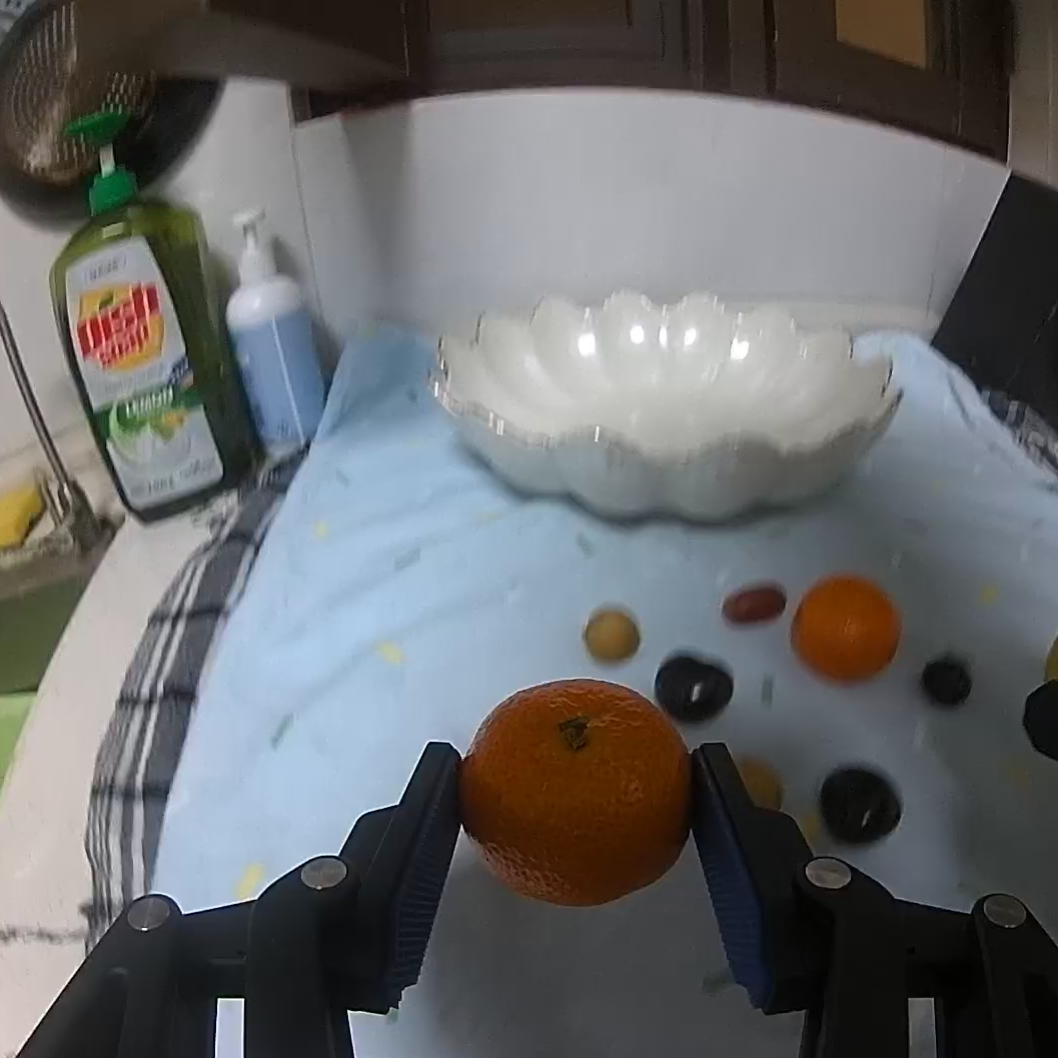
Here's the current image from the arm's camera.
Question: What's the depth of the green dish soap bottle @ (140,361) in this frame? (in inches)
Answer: 12

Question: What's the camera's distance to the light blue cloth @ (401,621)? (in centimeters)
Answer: 27

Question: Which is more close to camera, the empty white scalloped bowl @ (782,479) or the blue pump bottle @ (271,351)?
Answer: empty white scalloped bowl

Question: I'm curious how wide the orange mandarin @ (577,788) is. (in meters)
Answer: 0.04

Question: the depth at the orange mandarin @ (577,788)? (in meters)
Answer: 0.10

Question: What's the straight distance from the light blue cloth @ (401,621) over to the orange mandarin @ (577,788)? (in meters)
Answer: 0.19

